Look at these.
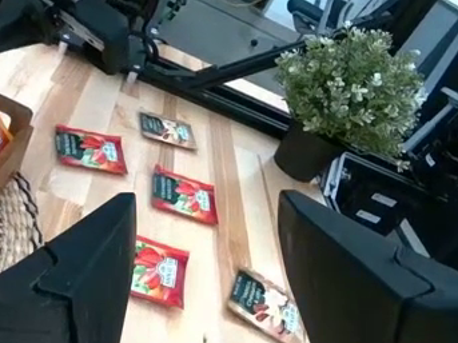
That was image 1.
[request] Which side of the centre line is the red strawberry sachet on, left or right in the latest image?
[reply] Left.
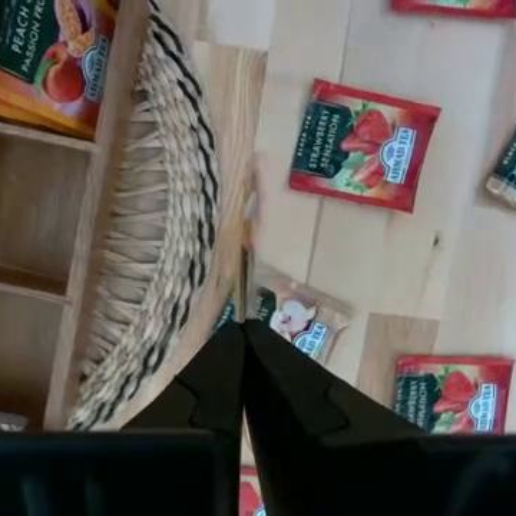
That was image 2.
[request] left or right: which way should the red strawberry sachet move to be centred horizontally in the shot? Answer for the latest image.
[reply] Left.
